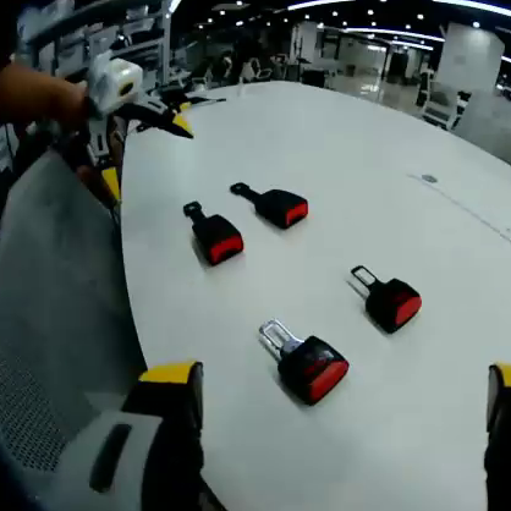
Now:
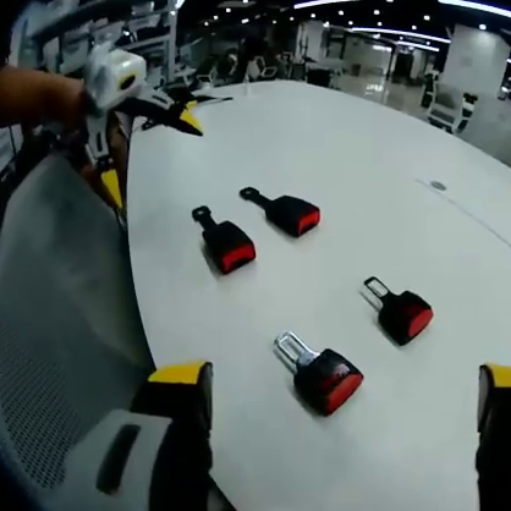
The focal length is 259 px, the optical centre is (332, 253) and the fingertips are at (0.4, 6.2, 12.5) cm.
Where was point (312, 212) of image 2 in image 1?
[300, 204]
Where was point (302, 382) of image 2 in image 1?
[286, 369]
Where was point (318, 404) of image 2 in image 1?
[303, 392]
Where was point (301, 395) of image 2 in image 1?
[285, 383]
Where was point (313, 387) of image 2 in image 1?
[298, 375]
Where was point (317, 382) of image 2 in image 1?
[301, 369]
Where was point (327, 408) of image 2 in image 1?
[312, 397]
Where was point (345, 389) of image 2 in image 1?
[330, 376]
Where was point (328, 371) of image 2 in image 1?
[312, 358]
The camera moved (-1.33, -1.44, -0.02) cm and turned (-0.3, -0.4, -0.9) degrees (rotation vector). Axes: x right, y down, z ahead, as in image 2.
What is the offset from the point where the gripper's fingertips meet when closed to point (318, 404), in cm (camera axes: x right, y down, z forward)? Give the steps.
Match in image 1: (303, 392)
Lens distortion: too large to triangulate
Estimated depth ≈ 19.4 cm
Right of the camera ≈ -1.2 cm
Down from the camera ≈ 12.8 cm
From the fingertips = (right, down, depth) - fingertips = (-1.2, 12.8, 19.4) - (0.4, 6.2, 12.5) = (-1.6, 6.6, 6.9) cm
Is that point where the fingertips would close? no
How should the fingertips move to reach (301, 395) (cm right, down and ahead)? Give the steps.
Match in image 1: (285, 383)
Lens distortion: too large to triangulate
Estimated depth ≈ 21.1 cm
Right of the camera ≈ -2.8 cm
Down from the camera ≈ 13.0 cm
From the fingertips = (right, down, depth) - fingertips = (-2.8, 13.0, 21.1) - (0.4, 6.2, 12.5) = (-3.2, 6.8, 8.6) cm
Is that point where the fingertips would close? no
